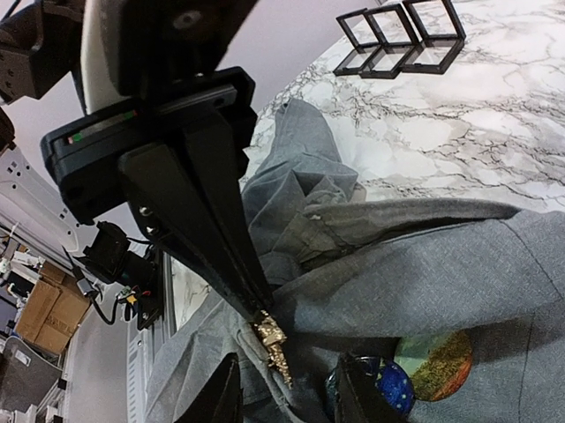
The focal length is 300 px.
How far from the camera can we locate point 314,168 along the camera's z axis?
0.933ft

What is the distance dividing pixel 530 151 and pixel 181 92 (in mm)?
244

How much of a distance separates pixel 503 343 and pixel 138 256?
1.676ft

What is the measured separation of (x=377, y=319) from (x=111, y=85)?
13.6 centimetres

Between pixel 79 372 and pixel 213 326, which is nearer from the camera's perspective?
pixel 213 326

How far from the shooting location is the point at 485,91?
23.7 centimetres

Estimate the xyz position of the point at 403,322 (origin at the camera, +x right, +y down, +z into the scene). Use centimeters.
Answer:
(4.5, 4.2, 10.2)

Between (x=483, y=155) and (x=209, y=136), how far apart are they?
8.48 inches

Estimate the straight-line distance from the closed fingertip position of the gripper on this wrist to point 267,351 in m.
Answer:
0.02

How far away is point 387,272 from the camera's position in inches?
4.52

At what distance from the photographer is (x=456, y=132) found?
239mm

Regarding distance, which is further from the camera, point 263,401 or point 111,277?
point 111,277

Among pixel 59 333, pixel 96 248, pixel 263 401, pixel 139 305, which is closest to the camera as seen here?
pixel 263 401

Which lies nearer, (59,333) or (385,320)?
(385,320)

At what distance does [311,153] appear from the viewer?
1.012ft

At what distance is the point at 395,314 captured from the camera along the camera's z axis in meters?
0.10

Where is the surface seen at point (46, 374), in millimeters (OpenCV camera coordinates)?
(-1189, 826, 1021)

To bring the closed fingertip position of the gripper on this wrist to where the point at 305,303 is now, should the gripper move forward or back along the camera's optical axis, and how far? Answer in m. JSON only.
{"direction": "forward", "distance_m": 0.032}

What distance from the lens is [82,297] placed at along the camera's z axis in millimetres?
696

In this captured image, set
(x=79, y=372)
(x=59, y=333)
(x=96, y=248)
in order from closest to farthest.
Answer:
(x=96, y=248) < (x=79, y=372) < (x=59, y=333)

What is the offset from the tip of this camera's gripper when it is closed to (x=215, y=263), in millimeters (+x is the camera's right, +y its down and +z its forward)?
(-26, -34, 13)

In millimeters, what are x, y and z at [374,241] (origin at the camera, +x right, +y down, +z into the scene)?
(43, 15, 140)

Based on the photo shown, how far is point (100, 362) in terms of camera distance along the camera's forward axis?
0.48 metres

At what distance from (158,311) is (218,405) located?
1.359ft

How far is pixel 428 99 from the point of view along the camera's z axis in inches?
11.35

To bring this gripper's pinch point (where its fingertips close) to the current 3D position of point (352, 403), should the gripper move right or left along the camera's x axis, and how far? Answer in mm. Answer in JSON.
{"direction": "right", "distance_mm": 17}

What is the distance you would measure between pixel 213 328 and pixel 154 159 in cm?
22.3
